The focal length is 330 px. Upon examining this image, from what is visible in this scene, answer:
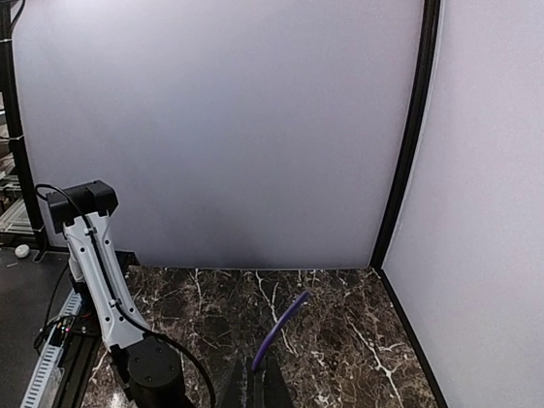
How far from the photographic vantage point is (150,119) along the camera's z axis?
0.714m

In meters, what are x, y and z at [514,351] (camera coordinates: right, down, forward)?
(0.407, 0.243, 0.415)

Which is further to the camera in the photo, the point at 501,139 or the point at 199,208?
the point at 199,208

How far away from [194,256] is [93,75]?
55.1cm

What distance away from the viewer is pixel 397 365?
63.4cm

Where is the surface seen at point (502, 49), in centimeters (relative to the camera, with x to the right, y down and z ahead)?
(42.0, -27.4, 45.6)

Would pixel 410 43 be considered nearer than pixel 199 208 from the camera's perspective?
Yes

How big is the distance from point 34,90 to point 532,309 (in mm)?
1108

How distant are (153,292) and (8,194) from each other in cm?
91.2

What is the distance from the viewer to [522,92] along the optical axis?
1.405 feet

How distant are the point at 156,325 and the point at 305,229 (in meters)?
0.464

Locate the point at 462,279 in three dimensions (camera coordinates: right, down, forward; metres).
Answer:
(0.388, 0.153, 0.591)

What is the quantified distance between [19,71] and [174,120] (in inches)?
16.79

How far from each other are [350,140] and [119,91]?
0.561 meters

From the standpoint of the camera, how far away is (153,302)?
739mm

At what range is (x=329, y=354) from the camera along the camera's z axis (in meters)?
0.661

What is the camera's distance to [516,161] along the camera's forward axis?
45.6 centimetres

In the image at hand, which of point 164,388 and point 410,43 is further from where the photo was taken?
point 410,43

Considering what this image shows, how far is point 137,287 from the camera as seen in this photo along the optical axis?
77.4cm

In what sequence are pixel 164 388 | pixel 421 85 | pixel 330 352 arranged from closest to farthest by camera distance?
pixel 164 388, pixel 330 352, pixel 421 85

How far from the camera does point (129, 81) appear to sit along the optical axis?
2.176 ft

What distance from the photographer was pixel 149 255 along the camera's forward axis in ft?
2.963

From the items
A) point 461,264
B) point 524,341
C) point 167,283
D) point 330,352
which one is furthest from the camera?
point 167,283
